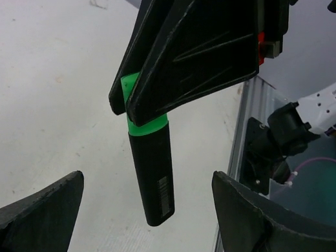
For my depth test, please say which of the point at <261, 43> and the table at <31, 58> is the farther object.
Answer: table at <31, 58>
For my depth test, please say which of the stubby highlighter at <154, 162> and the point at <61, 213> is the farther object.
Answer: stubby highlighter at <154, 162>
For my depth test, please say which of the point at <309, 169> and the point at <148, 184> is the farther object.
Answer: point at <309, 169>
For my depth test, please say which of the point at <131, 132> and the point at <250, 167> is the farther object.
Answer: point at <250, 167>
